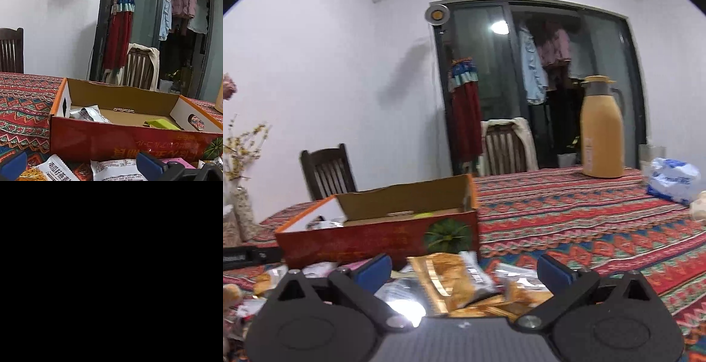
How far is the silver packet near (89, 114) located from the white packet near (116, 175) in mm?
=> 123 millimeters
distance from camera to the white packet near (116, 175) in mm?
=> 186 millimeters
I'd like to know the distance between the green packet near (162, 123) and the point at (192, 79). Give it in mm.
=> 3734 millimeters
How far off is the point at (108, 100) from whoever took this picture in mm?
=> 445 millimeters
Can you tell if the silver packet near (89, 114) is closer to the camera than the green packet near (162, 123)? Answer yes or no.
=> yes
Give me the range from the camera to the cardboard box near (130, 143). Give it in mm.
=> 225 millimeters
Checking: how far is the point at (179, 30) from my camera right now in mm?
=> 3261 millimeters
